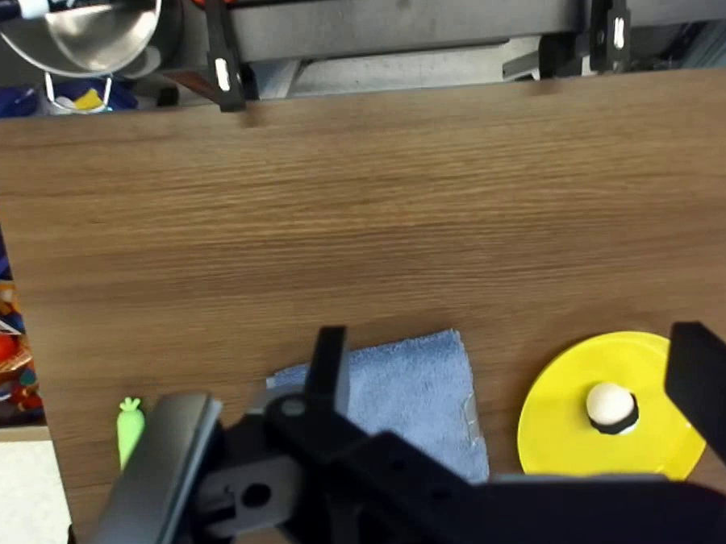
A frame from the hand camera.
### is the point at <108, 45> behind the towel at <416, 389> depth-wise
no

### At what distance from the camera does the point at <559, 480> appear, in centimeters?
9.4 cm

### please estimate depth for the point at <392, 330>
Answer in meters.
0.502 m

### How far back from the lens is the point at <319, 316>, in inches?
19.5 in

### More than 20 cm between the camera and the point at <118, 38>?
yes

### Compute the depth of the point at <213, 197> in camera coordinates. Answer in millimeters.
473 mm

